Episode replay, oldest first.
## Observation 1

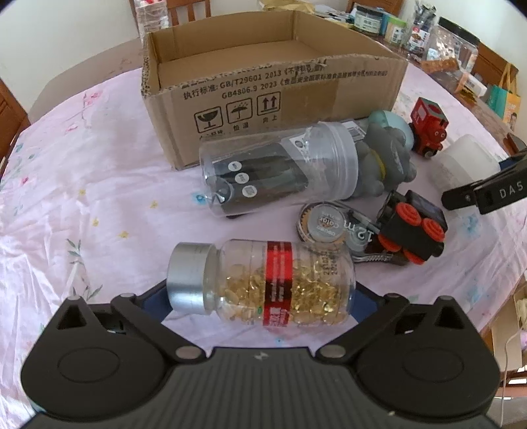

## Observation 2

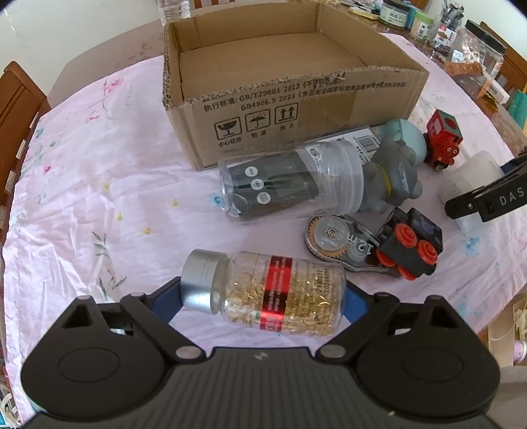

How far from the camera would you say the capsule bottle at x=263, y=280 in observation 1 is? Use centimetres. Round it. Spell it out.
Eleven centimetres
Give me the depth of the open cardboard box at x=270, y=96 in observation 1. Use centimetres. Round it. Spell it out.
Seventeen centimetres
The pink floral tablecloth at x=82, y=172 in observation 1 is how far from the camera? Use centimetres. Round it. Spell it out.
Nineteen centimetres
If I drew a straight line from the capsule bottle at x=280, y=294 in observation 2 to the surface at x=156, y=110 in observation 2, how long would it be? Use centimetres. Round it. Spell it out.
Twenty-five centimetres
